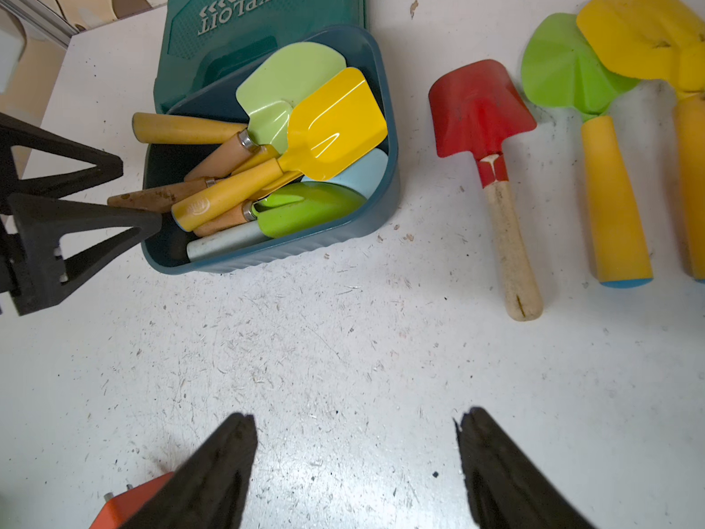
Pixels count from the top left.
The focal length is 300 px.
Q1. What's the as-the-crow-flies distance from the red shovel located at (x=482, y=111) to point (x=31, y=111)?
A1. approx 0.807 m

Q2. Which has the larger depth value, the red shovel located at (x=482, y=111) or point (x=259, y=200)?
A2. Farther: point (x=259, y=200)

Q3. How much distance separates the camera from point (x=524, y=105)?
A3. 0.225 m, roughly.

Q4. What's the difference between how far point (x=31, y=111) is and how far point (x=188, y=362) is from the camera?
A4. I'd say 0.254 m.

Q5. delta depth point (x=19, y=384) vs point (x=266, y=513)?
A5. Something like 0.151 m.

